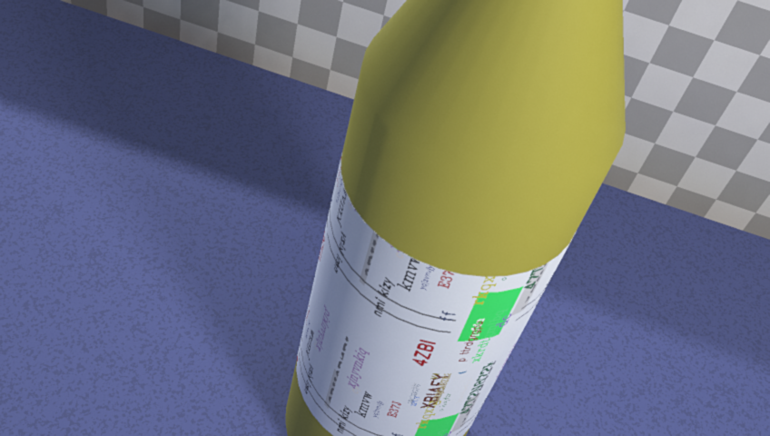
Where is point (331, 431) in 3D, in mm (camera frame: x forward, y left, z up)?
(322, 20, -79)

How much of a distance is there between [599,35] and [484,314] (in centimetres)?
9.1

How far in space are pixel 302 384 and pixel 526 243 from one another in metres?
0.13

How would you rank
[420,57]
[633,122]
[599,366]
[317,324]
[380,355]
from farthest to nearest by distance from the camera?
[633,122]
[599,366]
[317,324]
[380,355]
[420,57]

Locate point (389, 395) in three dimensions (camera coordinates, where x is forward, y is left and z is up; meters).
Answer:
(0.290, -0.002, -0.060)

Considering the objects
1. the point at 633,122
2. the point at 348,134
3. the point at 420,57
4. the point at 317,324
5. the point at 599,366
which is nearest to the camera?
the point at 420,57

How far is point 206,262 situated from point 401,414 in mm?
157

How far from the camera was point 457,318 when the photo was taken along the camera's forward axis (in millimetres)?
257

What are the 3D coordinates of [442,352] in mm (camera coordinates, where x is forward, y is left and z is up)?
(270, -18, -42)

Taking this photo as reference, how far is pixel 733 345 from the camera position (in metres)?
0.45

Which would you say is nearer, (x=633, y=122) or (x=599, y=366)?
(x=599, y=366)

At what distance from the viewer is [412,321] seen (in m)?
0.26

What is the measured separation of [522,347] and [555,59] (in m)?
0.24

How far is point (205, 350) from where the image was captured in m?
0.38

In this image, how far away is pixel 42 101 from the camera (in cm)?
46.7

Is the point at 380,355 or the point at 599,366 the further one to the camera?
the point at 599,366

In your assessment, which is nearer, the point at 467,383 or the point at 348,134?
the point at 348,134

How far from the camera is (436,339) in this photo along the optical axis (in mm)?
264

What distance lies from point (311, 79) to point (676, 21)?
22.4cm

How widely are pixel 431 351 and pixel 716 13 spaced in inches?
11.25

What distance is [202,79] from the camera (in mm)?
505

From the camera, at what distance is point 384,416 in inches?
11.81

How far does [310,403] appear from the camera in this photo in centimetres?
32.5
